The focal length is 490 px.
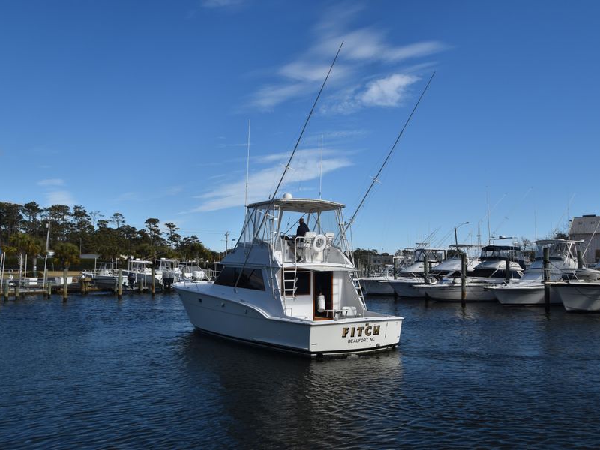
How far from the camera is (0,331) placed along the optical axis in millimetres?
23155

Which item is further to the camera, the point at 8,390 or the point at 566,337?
the point at 566,337

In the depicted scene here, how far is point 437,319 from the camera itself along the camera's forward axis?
30.6m

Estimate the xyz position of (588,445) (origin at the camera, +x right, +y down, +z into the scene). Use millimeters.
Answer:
(5438, 4154, 9272)

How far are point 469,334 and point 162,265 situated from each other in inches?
1895

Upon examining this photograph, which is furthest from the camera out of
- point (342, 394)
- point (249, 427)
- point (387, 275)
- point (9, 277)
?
point (387, 275)

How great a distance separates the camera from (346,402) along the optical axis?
39.3 feet

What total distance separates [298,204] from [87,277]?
51.4 m

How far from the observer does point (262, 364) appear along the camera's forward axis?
15.9 m

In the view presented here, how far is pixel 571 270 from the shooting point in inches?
1546

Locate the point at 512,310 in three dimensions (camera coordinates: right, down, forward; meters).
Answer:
(15.39, 6.17, 35.59)

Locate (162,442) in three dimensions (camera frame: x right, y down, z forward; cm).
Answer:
(-265, 419, 945)

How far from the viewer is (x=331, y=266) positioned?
1752cm

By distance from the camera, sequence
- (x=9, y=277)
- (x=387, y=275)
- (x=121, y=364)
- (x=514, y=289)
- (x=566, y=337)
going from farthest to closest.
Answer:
(x=387, y=275)
(x=9, y=277)
(x=514, y=289)
(x=566, y=337)
(x=121, y=364)

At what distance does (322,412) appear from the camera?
11.2 metres

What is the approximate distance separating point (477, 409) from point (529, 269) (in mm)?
33141

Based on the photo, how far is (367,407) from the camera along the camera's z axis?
11.6 m

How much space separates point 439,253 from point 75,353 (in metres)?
52.9

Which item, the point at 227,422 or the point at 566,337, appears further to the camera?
the point at 566,337

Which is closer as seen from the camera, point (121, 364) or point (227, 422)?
point (227, 422)

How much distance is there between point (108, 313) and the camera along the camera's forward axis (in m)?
32.1

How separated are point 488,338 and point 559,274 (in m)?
22.1

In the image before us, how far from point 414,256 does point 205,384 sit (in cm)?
5288
